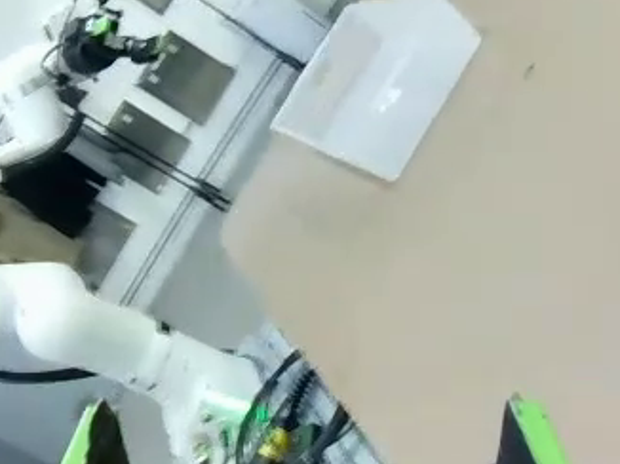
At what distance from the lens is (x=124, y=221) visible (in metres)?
4.155

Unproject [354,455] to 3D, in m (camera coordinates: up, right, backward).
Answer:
(-0.265, 0.053, -0.791)

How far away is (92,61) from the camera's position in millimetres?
1029

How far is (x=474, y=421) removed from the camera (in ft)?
1.530

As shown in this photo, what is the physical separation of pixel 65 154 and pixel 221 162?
3.205 ft

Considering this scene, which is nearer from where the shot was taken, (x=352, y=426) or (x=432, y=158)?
(x=432, y=158)

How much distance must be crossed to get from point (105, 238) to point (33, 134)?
3.173 m

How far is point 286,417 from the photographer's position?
3.028ft

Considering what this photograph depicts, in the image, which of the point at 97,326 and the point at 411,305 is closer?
the point at 411,305

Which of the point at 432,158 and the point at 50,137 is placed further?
the point at 50,137

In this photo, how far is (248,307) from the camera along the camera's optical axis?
305.4 cm

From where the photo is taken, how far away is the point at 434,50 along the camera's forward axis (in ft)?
2.305

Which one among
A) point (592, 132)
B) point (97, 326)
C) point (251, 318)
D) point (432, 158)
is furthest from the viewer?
point (251, 318)

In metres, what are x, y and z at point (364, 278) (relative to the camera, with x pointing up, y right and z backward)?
(-0.047, 0.054, -0.690)

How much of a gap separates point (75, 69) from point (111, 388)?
11.198ft

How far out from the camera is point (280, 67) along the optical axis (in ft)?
13.995

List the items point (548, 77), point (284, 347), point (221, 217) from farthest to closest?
1. point (221, 217)
2. point (284, 347)
3. point (548, 77)

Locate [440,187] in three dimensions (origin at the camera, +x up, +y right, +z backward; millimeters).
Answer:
(42, 125, -657)

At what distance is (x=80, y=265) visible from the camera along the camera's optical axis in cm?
413.8

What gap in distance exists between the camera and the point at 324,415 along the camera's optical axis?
0.877 m

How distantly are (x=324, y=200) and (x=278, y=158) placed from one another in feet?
0.784

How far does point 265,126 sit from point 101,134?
1015 millimetres

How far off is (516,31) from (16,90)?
2.597ft
